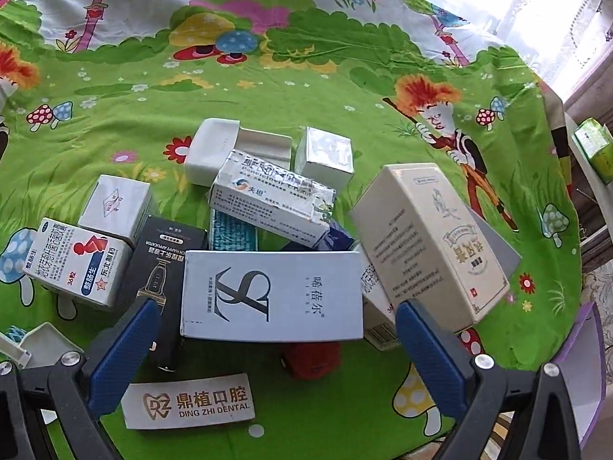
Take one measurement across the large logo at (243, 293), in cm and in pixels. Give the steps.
Physical size ≈ 2.4 cm
Edges: (214, 293), (268, 294)
Size in the image = √((268 - 214)² + (294 - 293)²) = 54 px
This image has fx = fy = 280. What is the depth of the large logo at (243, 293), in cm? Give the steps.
Depth = focal length · physical size / size in the image = 280 · 2.4 / 54 = 12.4 cm
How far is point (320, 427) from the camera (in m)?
0.146
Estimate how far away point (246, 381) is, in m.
0.142
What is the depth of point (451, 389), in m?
0.060
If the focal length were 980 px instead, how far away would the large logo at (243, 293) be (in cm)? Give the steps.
Depth = focal length · physical size / size in the image = 980 · 2.4 / 54 = 43.6 cm
